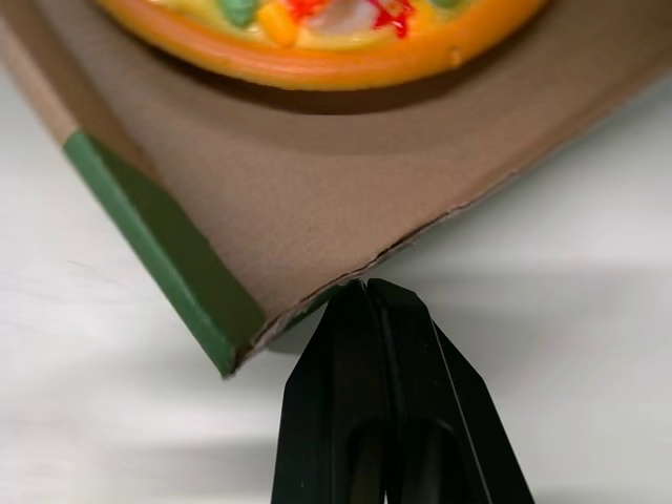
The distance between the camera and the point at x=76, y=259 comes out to 10.9 cm.
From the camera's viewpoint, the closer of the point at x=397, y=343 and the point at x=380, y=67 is the point at x=397, y=343.
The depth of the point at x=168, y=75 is 11.6 cm.
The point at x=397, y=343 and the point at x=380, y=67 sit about 7.4 cm from each other.
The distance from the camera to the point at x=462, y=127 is 11.8 cm.
